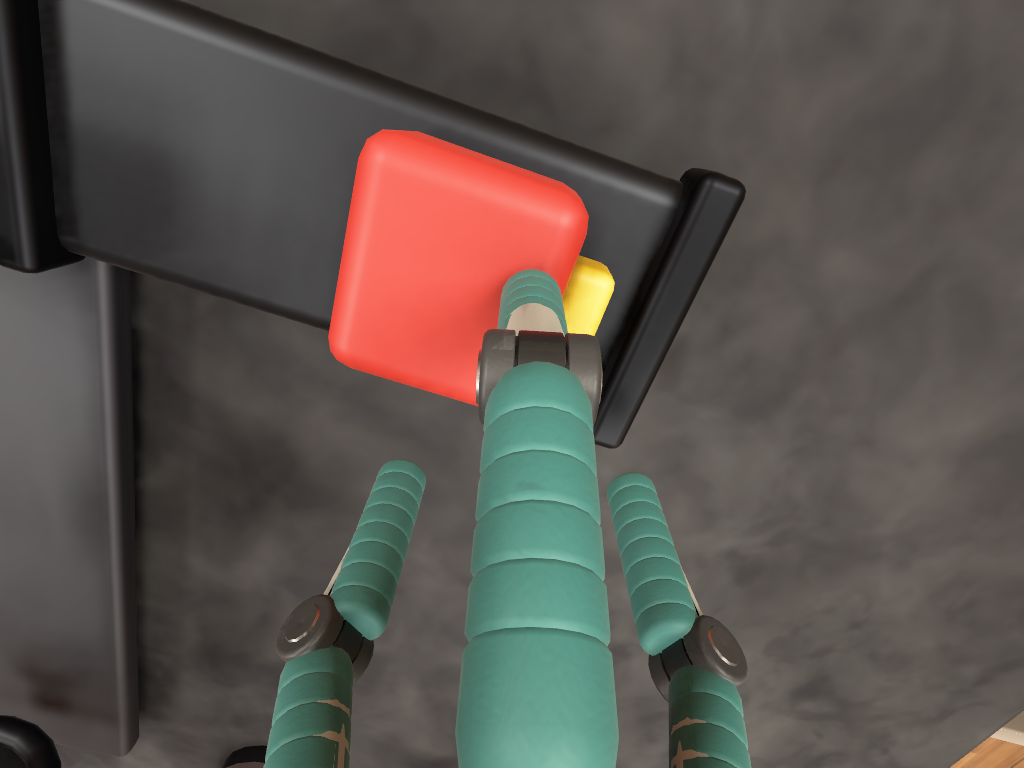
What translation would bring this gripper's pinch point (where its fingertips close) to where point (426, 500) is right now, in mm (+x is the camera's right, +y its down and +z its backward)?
(-43, 39, -113)

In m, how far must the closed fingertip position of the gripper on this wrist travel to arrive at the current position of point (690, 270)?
0.07

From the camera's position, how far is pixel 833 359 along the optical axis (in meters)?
0.20

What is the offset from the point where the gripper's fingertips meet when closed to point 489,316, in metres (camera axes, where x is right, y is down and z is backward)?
(-0.008, -0.034, 0.009)

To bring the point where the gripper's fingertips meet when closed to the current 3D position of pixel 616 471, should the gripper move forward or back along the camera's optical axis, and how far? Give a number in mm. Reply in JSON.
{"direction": "forward", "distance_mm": 101}

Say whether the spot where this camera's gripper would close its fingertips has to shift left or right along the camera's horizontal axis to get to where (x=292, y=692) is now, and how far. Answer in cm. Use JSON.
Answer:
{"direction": "left", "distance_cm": 4.2}

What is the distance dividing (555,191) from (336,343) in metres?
0.07

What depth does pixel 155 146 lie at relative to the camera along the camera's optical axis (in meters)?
0.14

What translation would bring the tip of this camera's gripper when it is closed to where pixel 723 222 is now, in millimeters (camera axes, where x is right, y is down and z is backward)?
(55, -61, -6)

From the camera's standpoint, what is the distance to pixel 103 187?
0.15m

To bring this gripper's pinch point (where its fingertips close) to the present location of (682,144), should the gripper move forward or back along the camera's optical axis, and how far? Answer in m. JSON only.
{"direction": "forward", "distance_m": 0.041}

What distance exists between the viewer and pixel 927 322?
19.5cm

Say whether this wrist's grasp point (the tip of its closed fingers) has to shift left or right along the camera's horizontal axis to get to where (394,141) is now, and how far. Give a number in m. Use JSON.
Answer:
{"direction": "left", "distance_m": 0.027}

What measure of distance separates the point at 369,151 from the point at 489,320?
4.5 cm

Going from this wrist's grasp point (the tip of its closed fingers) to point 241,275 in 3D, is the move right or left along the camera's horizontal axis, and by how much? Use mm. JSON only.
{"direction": "left", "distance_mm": 87}

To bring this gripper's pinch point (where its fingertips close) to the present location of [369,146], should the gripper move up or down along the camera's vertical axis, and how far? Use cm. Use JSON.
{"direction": "up", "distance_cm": 6.8}

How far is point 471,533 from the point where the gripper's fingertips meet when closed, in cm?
13.5

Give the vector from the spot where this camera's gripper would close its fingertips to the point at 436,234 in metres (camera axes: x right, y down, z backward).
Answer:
(-0.019, -0.051, 0.017)

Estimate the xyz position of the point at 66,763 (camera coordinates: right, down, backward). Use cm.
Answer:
(-31.9, 27.1, -36.0)

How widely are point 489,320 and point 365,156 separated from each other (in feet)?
0.15
